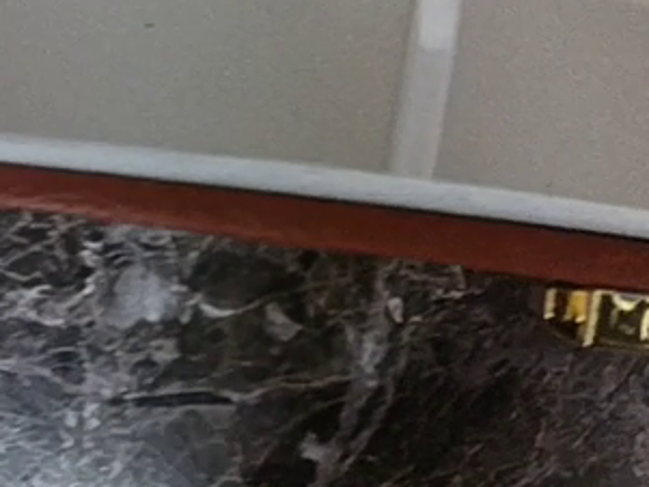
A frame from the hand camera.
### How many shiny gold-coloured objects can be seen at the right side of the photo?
There is one shiny gold-coloured object at the right side.

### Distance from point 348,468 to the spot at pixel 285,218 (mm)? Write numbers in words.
Seventy-two millimetres.

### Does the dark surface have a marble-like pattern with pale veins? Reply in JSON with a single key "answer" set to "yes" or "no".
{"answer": "yes"}

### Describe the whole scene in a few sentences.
A dark, marble-patterned surface with pale veins fills the lower part of the photo, and part of a shiny gold-yellow object shows at the right. Above it runs a reddish-brown strip, then a pale line, with large beige-grey panels divided by a light line at the top.

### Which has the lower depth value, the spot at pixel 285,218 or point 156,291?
The spot at pixel 285,218.

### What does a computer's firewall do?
A firewall monitors network traffic and blocks connections that its rules don't allow.

